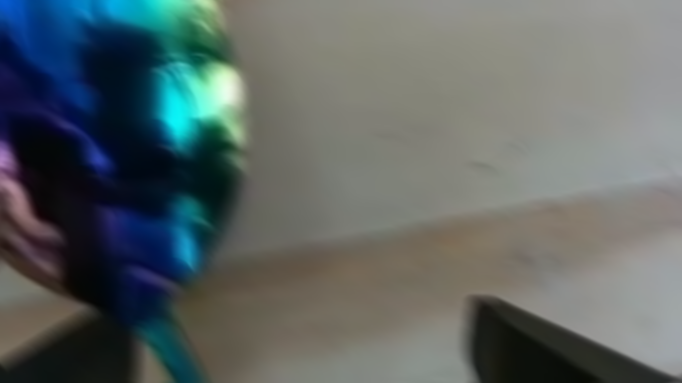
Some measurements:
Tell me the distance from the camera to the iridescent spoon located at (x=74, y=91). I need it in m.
Approximately 0.066 meters.
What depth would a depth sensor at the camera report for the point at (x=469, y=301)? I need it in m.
About 0.123 meters.
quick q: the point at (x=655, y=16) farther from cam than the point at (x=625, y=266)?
no
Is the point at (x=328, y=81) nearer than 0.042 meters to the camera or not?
no
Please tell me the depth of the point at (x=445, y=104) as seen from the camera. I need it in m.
It's about 0.101 meters away.
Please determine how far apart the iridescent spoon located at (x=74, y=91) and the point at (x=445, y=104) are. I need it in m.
About 0.057 meters, straight-line.
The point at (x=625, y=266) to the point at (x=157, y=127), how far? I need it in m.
0.094 meters
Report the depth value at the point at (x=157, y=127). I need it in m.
About 0.070 meters from the camera.
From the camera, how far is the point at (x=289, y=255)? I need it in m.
Estimated at 0.111 meters.
